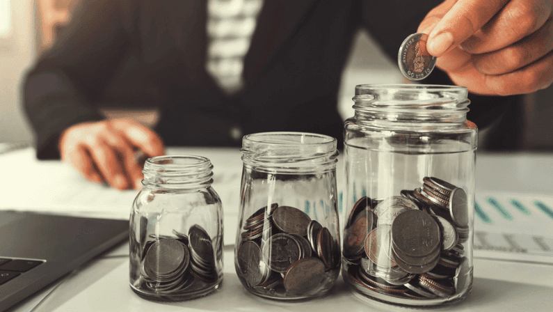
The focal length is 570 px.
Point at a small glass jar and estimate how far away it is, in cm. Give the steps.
Pixel: (409, 195)
Edges: (409, 84), (409, 306)
Apparent size = 306 - 84 = 222 px
True size ≈ 10.9 cm
Depth = focal length * true size / apparent size = 570 * 10.9 / 222 = 28.0 cm
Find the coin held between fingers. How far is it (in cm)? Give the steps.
Pixel: (415, 57)
Edges: (414, 33), (417, 80)
Apparent size = sqrt((417 - 414)^2 + (80 - 33)^2) = 47 px
True size ≈ 2.7 cm
Depth = focal length * true size / apparent size = 570 * 2.7 / 47 = 32.7 cm
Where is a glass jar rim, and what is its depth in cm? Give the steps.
Pixel: (407, 88)
Edges: (355, 88), (467, 89)
Apparent size = sqrt((467 - 355)^2 + (89 - 88)^2) = 112 px
True size ≈ 5.8 cm
Depth = focal length * true size / apparent size = 570 * 5.8 / 112 = 29.5 cm
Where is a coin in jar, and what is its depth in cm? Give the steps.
Pixel: (415, 233)
Edges: (394, 220), (438, 246)
Apparent size = sqrt((438 - 394)^2 + (246 - 220)^2) = 51 px
True size ≈ 2.4 cm
Depth = focal length * true size / apparent size = 570 * 2.4 / 51 = 26.8 cm
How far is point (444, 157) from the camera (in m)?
0.30
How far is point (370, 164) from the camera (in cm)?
30.2
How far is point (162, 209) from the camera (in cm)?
29.8
